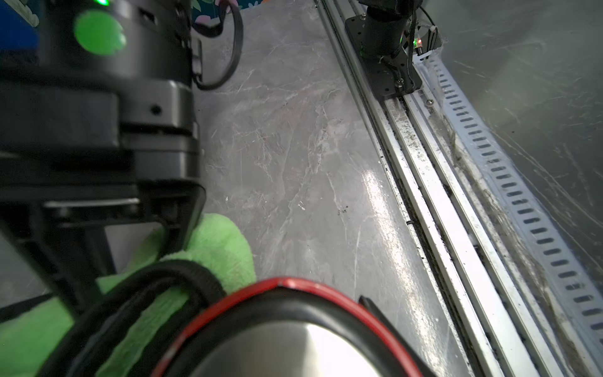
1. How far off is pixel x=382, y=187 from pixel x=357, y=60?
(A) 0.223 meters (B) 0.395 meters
(A) 0.223 meters
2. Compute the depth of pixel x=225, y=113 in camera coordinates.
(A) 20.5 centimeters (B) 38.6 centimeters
(B) 38.6 centimeters
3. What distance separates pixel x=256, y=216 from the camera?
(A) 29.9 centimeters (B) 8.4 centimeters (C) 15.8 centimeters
(A) 29.9 centimeters
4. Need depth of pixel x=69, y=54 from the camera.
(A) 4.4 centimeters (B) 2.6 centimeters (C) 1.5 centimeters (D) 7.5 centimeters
(D) 7.5 centimeters
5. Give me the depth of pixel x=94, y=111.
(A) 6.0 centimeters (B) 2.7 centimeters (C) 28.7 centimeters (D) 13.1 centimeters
(A) 6.0 centimeters
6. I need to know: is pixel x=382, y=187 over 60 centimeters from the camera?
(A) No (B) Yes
(A) No
